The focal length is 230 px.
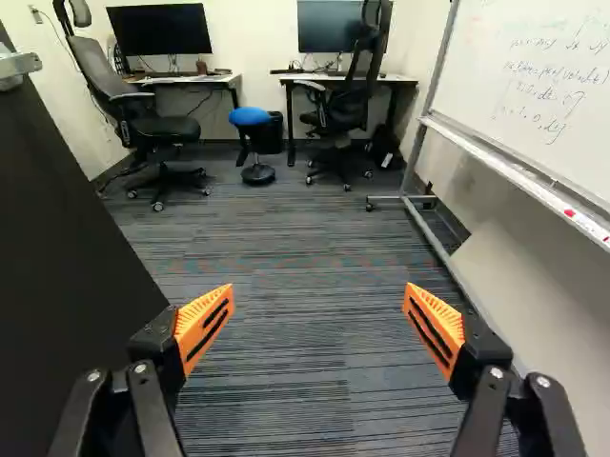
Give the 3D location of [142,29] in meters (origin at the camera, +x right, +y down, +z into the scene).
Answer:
(-1.498, -1.860, 1.937)

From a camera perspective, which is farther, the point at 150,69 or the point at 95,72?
the point at 150,69

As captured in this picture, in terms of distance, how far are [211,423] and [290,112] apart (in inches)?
103.39

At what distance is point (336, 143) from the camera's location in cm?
203.7

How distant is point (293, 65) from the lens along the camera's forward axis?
2.263m

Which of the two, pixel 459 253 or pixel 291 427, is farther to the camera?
pixel 459 253

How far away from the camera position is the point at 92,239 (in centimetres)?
50.0

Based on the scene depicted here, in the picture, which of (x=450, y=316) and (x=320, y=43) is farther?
(x=320, y=43)

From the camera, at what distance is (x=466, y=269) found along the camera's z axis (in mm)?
1232

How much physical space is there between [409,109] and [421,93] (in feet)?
0.761

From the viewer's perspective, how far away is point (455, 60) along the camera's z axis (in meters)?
1.129

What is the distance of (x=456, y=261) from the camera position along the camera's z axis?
4.319 feet

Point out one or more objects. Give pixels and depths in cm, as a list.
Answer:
- door (67, 256): 42.9 cm
- blue-topped stool (249, 116): 173.5 cm

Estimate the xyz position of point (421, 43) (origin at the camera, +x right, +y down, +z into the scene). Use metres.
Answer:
(0.984, -1.770, 2.005)

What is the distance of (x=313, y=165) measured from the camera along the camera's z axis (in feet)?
8.147

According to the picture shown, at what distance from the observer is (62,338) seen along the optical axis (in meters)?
0.406

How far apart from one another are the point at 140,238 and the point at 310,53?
2293 millimetres
